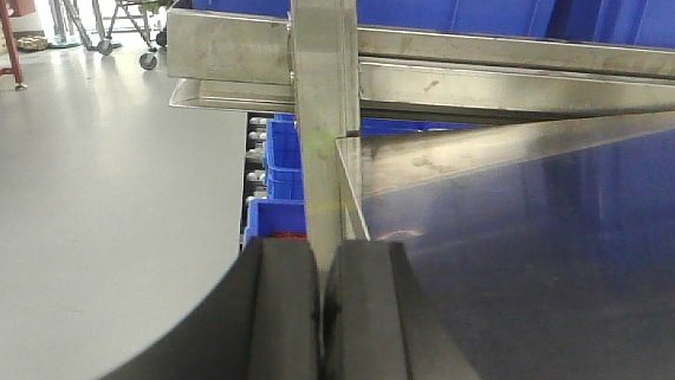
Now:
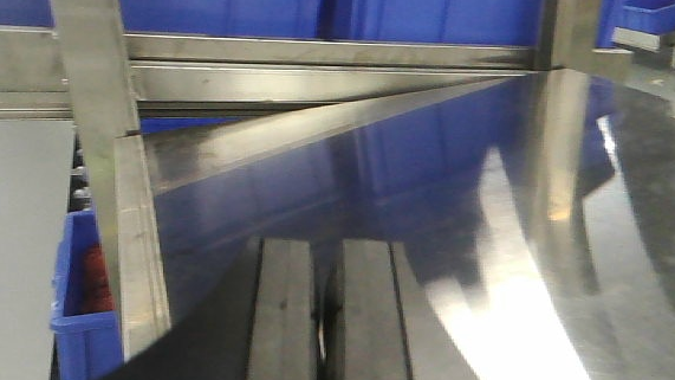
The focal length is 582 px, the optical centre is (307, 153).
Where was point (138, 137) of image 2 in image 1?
[358, 140]
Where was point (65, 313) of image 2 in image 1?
hidden
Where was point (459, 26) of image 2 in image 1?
out of view
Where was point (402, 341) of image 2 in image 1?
on the gripper
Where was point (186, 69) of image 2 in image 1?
[414, 67]
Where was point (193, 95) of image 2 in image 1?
[417, 96]
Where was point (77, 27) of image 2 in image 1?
[312, 19]
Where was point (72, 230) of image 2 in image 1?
[258, 218]
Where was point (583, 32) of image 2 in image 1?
out of view
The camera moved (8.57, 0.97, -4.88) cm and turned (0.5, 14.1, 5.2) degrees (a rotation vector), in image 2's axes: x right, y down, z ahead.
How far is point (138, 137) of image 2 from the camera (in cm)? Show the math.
Same point in image 1: (358, 140)
Lens distortion: small
Corrected for the turn = (358, 140) rotated by (-0.5, -14.1, -5.2) degrees = (213, 147)
Shift in x = 213 - 138 = 75 px
Pixels from centre = 213 - 307 = -94 px
Depth = (focal length * move right - pixels from centre * move ahead) / shift = (582 * 8.57 - (-94) * (-4.88)) / 75 = (4987.74 - 458.72) / 75 = 4529.02 / 75 = 60.4 cm
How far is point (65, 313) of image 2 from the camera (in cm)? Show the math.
Same point in image 1: hidden, so can't triangulate
Depth by eye ~ 92.3 cm
